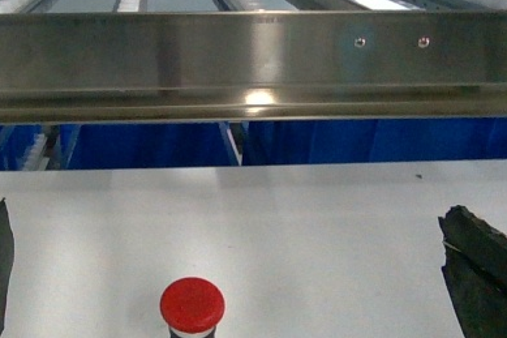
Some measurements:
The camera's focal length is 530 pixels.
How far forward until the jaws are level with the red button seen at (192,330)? 117 mm.
